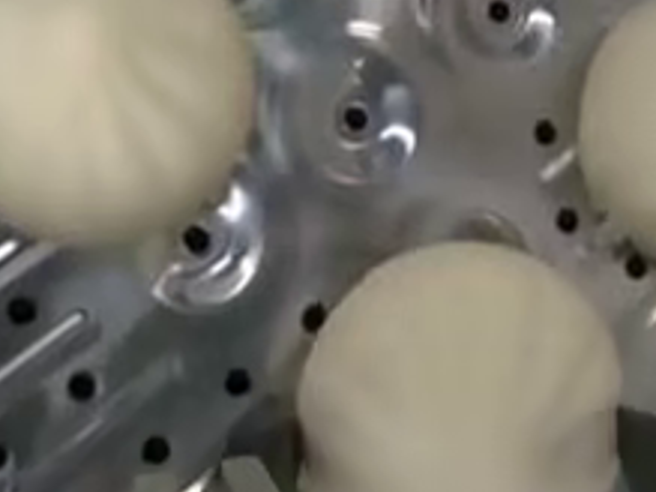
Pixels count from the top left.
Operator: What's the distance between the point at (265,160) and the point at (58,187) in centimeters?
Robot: 5.8 centimetres
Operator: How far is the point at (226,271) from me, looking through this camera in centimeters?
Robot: 24.9 centimetres
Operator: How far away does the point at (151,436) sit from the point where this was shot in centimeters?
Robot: 24.6 centimetres
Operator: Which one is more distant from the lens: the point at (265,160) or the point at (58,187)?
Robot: the point at (265,160)
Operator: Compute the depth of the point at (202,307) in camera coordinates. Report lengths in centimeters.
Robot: 24.7 centimetres
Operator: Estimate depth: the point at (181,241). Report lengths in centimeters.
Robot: 24.8 centimetres
